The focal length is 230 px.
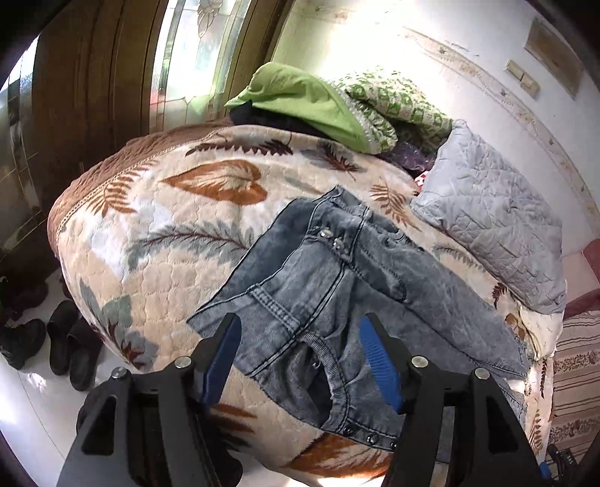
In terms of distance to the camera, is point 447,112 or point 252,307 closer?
point 252,307

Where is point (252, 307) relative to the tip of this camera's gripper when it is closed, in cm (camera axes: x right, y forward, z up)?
(-4.5, 8.8, -1.4)

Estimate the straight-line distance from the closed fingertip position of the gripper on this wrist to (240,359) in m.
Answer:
0.096

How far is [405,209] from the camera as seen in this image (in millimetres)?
503

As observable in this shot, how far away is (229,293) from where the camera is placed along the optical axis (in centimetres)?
22.2

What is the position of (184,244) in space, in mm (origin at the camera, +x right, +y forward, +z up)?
(-130, 238, 16)

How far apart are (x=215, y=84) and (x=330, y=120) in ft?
2.001

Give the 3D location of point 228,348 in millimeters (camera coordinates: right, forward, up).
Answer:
(-30, 89, -38)

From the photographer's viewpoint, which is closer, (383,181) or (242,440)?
(242,440)

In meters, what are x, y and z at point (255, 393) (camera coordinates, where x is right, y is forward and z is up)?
(-0.039, 0.178, -0.121)

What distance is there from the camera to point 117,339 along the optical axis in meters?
0.168

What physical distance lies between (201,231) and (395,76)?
80.7cm

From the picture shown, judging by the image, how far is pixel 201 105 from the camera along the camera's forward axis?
732mm

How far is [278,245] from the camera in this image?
27.3 cm

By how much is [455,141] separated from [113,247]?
810 mm

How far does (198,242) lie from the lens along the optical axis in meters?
0.247

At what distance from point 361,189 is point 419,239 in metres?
0.166

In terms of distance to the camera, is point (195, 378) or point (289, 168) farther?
point (289, 168)

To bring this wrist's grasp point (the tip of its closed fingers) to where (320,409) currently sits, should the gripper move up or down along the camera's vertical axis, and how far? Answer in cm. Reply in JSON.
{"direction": "down", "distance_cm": 10.5}

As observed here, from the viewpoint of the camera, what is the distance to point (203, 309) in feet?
0.671

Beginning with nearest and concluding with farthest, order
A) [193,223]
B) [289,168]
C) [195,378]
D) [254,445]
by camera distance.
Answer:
[195,378] → [254,445] → [193,223] → [289,168]

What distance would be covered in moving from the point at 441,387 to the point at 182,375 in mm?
87

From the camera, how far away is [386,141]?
0.547 meters

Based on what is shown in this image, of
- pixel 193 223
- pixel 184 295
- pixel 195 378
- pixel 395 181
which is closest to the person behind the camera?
pixel 195 378

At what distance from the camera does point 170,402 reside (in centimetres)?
5.2

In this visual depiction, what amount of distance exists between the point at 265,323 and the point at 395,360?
15.4 cm

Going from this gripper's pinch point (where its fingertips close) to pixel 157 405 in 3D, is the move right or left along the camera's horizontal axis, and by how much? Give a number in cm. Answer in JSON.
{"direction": "left", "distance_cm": 5.0}
